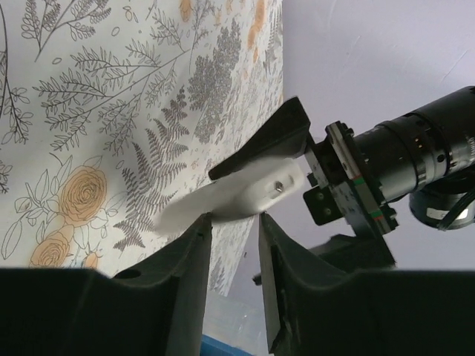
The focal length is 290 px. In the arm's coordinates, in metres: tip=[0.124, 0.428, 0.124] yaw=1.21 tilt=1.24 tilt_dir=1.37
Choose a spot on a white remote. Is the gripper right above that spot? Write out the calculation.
White remote: pixel (243, 194)
Going straight down, the gripper lands at: (231, 217)
Gap right in the picture: about 0.007 m
Gap up in the picture: about 0.011 m
Picture right, in the arm's axes = (cos(yaw), sin(yaw)) = (cos(1.21), sin(1.21)) = (0.353, 0.936)
Picture up, in the arm's axes = (-sin(yaw), cos(yaw)) = (-0.936, 0.353)
Move = gap right * picture right + gap up * picture up = 0.007 * (0.353, 0.936) + 0.011 * (-0.936, 0.353) = (-0.008, 0.010) m
New position = tip + move = (0.124, 0.428) + (-0.008, 0.010) = (0.116, 0.438) m
Distance to move = sqrt((-0.008)^2 + 0.010^2) = 0.013 m
Lined up (within 0.02 m)? 0.013 < 0.02, so yes
